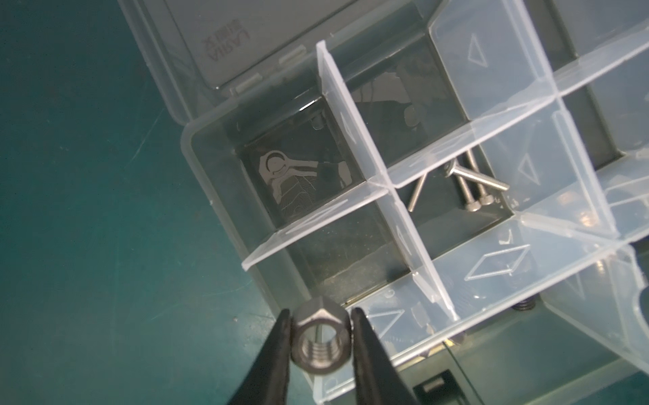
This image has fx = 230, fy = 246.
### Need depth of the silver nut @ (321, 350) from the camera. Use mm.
84

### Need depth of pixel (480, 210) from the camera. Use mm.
147

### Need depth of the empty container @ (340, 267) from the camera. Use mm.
152

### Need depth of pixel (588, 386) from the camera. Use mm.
108

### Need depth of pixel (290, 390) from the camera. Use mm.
165

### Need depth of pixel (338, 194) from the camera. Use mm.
150

